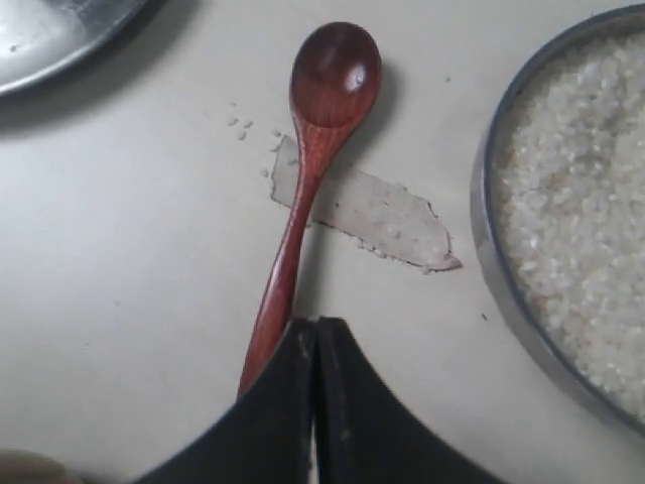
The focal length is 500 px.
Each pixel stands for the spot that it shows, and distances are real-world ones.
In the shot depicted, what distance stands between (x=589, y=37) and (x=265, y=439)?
0.158 meters

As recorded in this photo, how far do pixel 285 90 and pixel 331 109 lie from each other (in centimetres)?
3.0

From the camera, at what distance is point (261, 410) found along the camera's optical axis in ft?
0.253

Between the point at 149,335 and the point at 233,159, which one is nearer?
the point at 149,335

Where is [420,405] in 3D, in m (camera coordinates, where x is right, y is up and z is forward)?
(0.037, -0.069, 0.185)

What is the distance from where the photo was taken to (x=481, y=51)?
0.230 metres

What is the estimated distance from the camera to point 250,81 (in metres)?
0.231

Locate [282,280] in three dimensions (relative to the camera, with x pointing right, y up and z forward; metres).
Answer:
(-0.015, -0.023, 0.192)

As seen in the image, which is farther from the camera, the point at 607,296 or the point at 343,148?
the point at 343,148

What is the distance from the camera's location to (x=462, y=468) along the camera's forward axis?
6.3 cm

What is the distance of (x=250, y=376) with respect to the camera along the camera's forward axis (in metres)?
0.186

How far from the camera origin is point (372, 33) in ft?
0.773

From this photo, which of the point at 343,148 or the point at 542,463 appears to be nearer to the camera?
the point at 542,463

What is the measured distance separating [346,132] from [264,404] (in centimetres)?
14.8

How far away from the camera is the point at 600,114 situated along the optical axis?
0.154 metres

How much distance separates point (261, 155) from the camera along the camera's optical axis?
8.63 inches

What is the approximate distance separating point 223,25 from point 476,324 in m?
0.178

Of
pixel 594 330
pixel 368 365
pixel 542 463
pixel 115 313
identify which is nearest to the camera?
pixel 368 365

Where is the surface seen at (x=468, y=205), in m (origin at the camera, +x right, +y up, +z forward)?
(0.062, 0.007, 0.208)

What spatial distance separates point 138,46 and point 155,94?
0.092ft

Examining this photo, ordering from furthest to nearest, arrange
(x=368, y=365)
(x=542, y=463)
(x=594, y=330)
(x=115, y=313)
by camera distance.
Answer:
(x=115, y=313)
(x=542, y=463)
(x=594, y=330)
(x=368, y=365)

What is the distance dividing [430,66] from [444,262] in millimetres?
92

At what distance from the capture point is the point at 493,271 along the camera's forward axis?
141 millimetres
